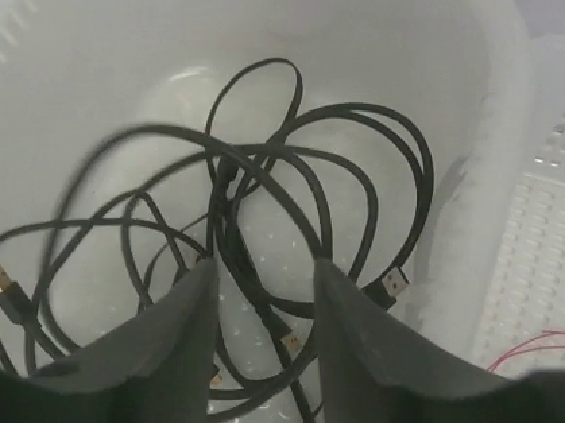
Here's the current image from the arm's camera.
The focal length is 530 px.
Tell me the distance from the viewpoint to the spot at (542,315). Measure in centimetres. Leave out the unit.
34.5
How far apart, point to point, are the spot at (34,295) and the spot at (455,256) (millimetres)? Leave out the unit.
278
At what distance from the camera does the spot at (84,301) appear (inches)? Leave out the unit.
14.7
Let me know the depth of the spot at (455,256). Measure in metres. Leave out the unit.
0.225
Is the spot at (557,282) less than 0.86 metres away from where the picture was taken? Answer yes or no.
Yes.
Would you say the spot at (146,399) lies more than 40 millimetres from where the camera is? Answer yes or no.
Yes.
